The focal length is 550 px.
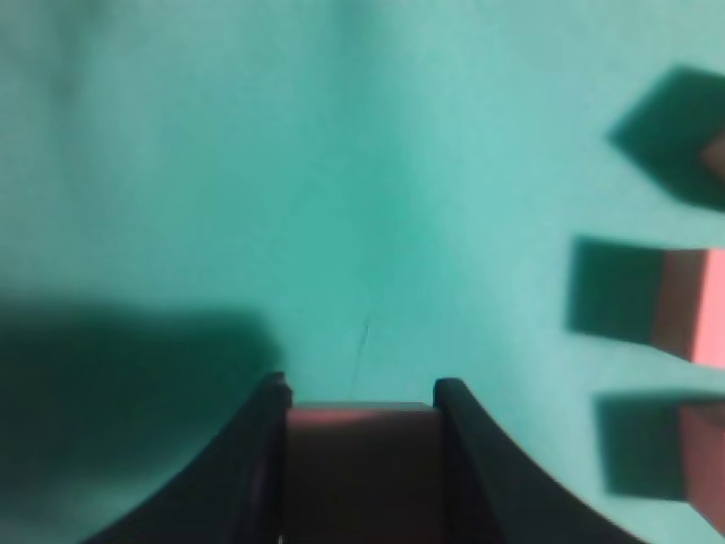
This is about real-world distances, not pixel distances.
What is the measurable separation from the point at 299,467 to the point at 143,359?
0.11 m

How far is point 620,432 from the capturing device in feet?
0.57

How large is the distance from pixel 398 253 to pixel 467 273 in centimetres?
2.4

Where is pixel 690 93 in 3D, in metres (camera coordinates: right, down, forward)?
(0.103, -0.050, 0.177)

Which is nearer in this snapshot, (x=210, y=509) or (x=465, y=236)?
(x=210, y=509)

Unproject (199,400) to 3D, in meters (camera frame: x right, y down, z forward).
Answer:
(-0.057, 0.051, 0.191)

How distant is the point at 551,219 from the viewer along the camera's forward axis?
0.589 ft

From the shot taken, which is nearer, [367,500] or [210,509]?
[210,509]

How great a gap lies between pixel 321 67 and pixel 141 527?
160mm

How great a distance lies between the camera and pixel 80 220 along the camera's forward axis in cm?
20.4

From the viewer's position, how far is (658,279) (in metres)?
0.17

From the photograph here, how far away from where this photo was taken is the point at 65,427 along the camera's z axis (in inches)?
7.77

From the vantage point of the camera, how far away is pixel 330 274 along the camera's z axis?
18.7 centimetres

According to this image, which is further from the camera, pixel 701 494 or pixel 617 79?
pixel 617 79

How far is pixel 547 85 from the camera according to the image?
0.601 ft

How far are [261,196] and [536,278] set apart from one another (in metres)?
0.10

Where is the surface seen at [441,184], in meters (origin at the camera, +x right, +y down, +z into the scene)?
(0.025, -0.022, 0.184)

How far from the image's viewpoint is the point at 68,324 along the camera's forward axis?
7.90 inches

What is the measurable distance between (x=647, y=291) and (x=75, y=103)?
20.8 centimetres

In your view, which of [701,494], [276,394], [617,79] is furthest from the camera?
[617,79]

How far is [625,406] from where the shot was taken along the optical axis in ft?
0.57

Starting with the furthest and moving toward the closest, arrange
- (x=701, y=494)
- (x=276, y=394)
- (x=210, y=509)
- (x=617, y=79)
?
(x=617, y=79), (x=701, y=494), (x=276, y=394), (x=210, y=509)

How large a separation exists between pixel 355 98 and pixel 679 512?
0.17 meters
